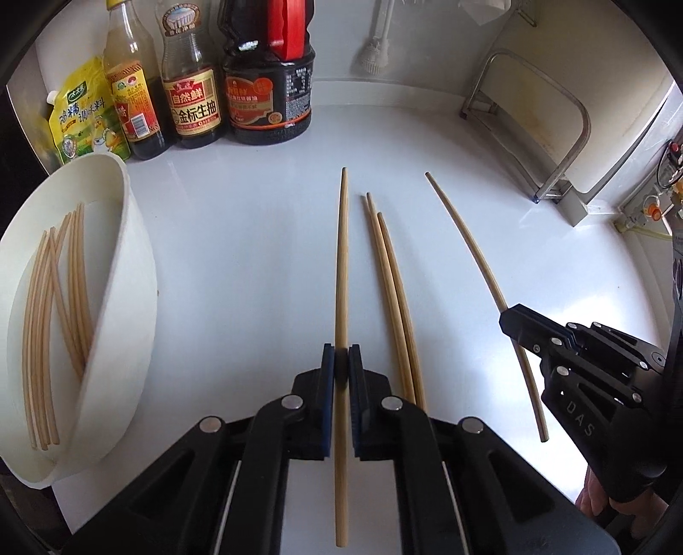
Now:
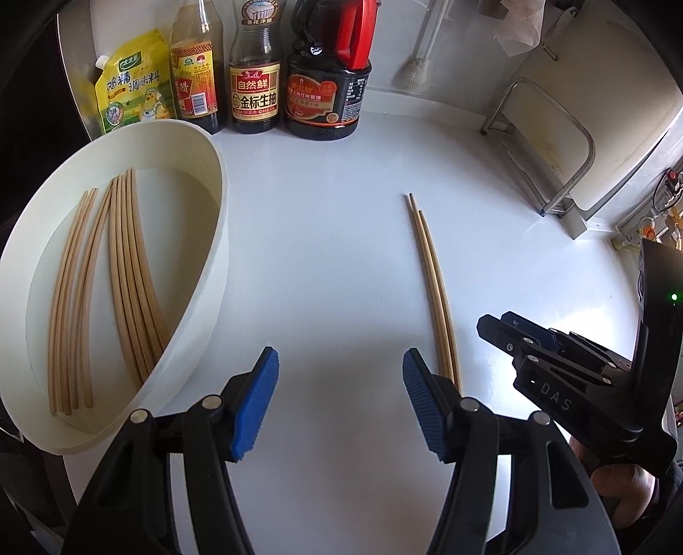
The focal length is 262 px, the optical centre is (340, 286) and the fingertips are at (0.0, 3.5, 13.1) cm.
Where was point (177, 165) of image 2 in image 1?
[114, 196]
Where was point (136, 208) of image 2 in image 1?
[83, 242]
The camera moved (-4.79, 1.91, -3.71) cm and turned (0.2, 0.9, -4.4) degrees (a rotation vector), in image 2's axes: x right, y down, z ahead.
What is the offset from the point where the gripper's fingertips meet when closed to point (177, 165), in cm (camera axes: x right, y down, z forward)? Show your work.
In image 1: (114, 196)
Lens distortion: too large to triangulate
Depth by eye ≈ 20.5 cm
Right of the camera ≈ -16.4 cm
Down from the camera ≈ -12.1 cm
From the fingertips = (right, down, depth) - fingertips = (-16.4, -12.1, 20.5) - (0.0, 3.5, 13.1) = (-16.4, -15.6, 7.4) cm
Would closing now pinch that exact spot? no
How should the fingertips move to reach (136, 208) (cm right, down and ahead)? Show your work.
In image 1: (83, 242)
Lens distortion: too large to triangulate
Depth by eye ≈ 18.2 cm
Right of the camera ≈ -19.1 cm
Down from the camera ≈ -7.2 cm
From the fingertips = (right, down, depth) - fingertips = (-19.1, -7.2, 18.2) - (0.0, 3.5, 13.1) = (-19.1, -10.7, 5.1) cm
Would closing now pinch that exact spot? no
